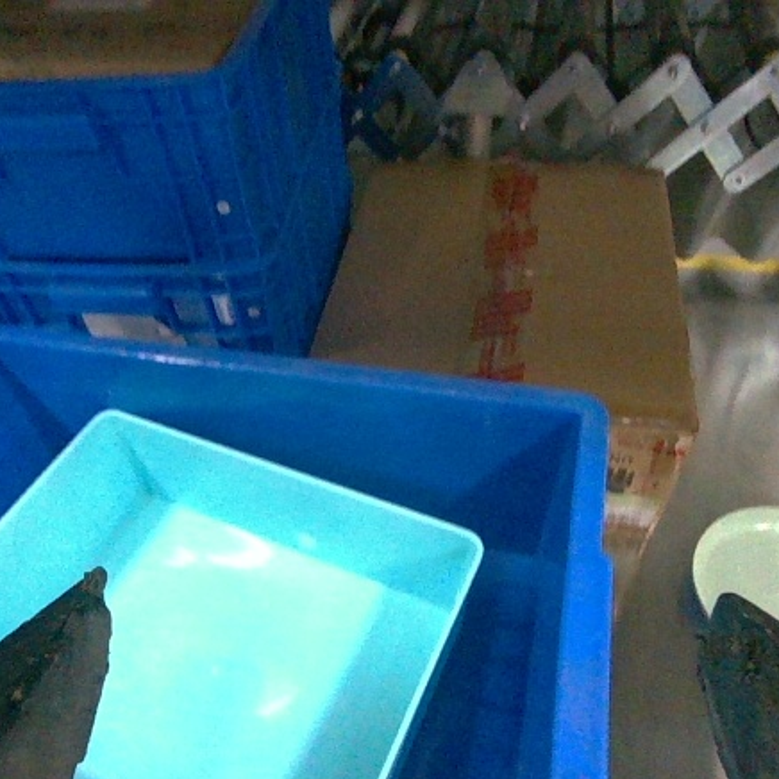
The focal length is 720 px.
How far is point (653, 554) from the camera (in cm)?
76.4
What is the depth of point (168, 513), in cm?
61.8
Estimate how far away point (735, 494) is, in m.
0.804
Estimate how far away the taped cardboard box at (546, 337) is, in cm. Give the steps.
Actual size: about 40.6 cm
Opposite edges: (344, 260), (691, 392)
Size in the image = sqrt((691 - 344)^2 + (392 - 260)^2) = 371 px
Depth = focal length * actual size / size in the image = 720 * 40.6 / 371 = 78.8 cm
